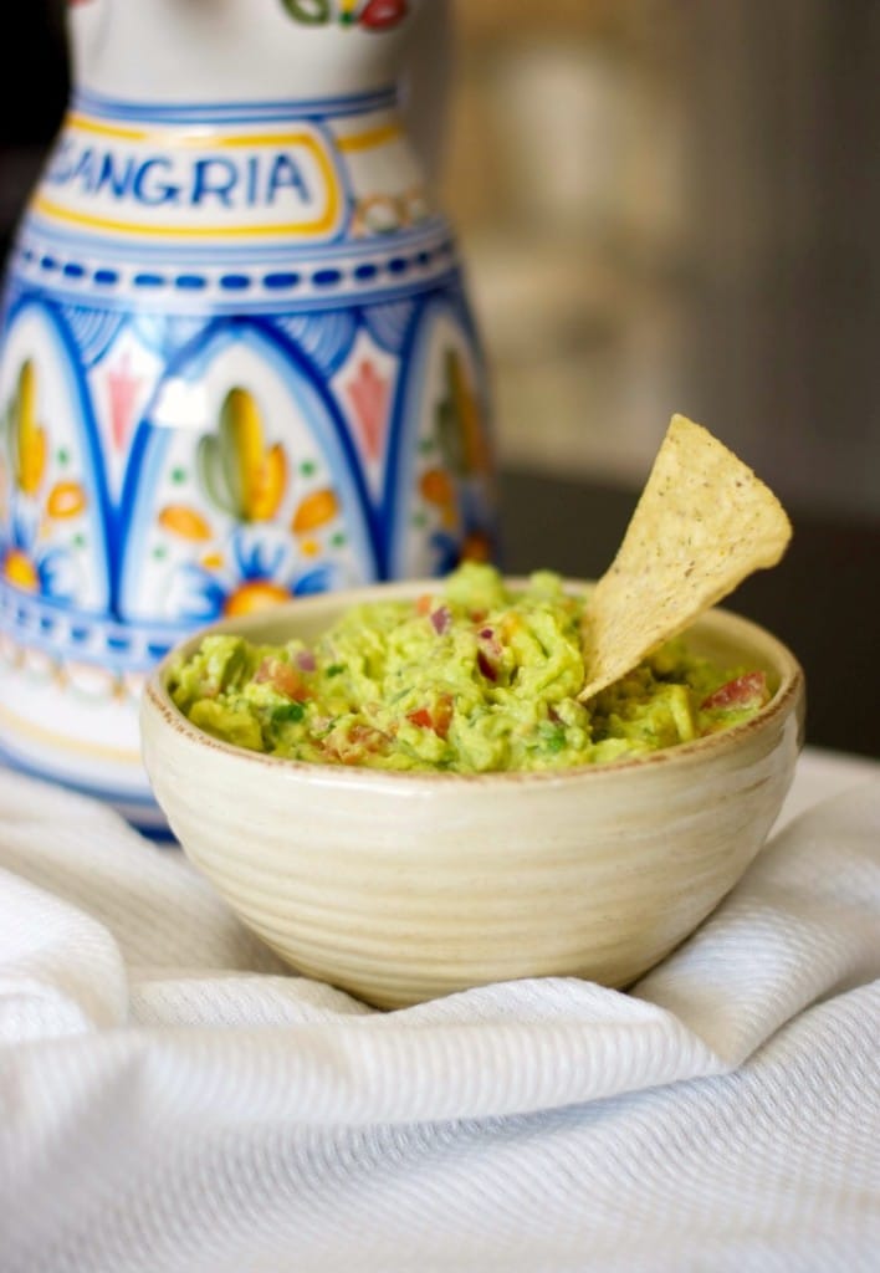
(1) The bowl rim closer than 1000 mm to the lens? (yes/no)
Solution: Yes
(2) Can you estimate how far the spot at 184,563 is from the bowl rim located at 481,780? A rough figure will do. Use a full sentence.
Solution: The straight-line distance between the bowl rim located at 481,780 and the spot at 184,563 is 175 mm.
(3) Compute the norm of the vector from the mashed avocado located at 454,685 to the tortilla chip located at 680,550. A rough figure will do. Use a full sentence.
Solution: Taking depth into account, the mashed avocado located at 454,685 and the tortilla chip located at 680,550 are 60 mm apart.
